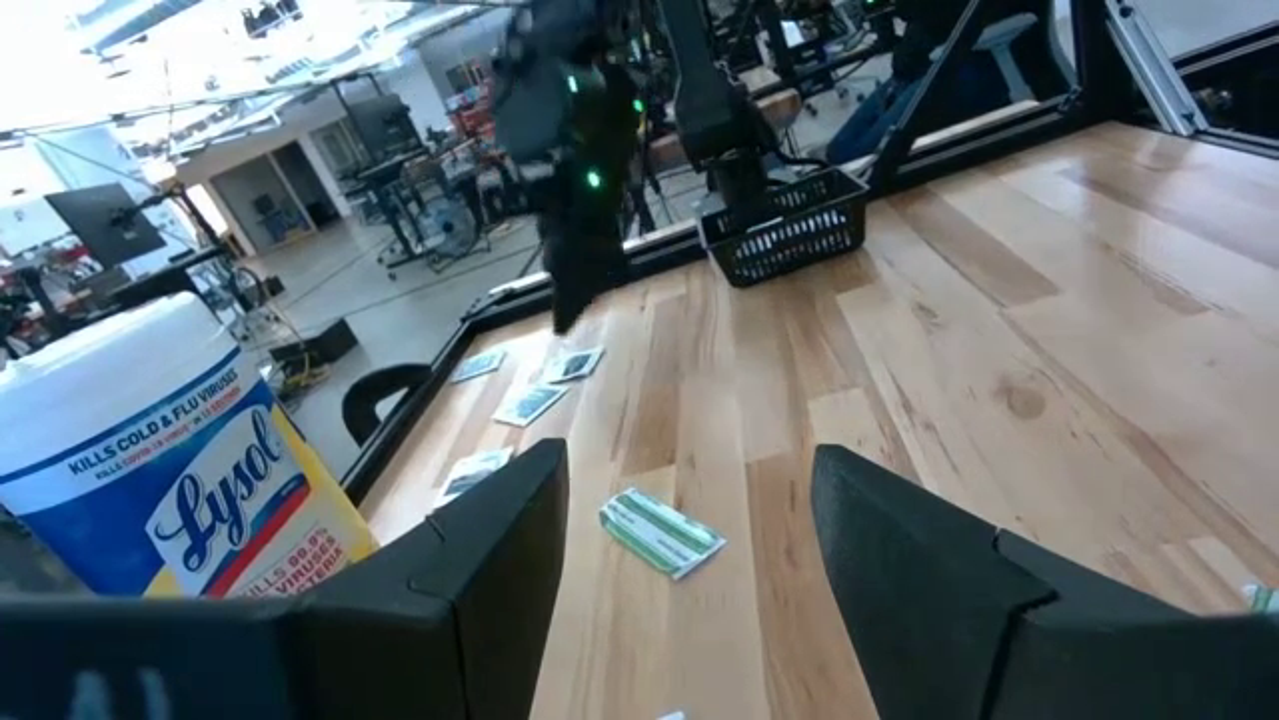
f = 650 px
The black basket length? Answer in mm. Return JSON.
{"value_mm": 154}
